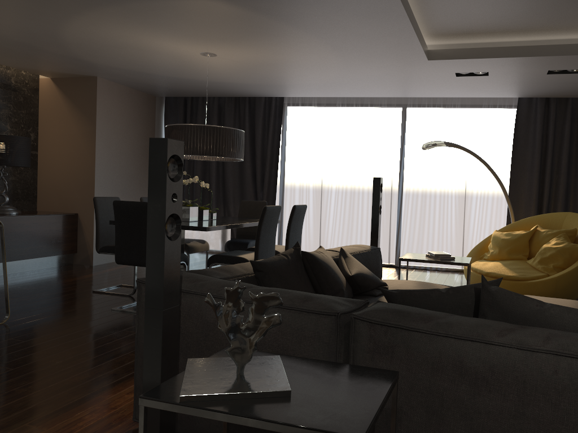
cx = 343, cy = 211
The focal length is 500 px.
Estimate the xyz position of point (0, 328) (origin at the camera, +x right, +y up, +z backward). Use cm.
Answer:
(-253, -87, -366)

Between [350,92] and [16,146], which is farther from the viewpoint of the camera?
[350,92]

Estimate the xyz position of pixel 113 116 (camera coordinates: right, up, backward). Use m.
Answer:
(-3.18, 1.31, -6.85)

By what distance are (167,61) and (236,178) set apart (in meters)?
2.61

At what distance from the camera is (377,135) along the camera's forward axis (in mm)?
7604

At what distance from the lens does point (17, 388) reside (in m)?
2.63

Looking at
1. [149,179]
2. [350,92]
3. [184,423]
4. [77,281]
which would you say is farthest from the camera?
[350,92]

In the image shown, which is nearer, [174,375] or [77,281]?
[174,375]

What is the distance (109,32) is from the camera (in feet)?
15.0

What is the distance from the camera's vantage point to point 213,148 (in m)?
4.89

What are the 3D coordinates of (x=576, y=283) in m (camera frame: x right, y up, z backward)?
(2.16, -0.67, -4.60)

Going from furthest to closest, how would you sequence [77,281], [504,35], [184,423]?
[77,281] > [504,35] > [184,423]

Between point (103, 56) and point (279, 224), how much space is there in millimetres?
3524

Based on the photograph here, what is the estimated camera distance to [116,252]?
4.32 meters

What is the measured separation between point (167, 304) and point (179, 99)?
22.7ft

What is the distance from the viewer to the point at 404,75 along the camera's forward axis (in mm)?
5762

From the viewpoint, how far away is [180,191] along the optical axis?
1744mm

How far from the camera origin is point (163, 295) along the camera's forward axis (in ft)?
5.52

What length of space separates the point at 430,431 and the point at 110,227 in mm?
4512

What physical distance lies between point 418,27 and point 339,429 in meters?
3.92

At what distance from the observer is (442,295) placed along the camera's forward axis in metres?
1.97

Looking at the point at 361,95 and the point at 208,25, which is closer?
the point at 208,25

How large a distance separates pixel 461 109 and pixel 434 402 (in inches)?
248
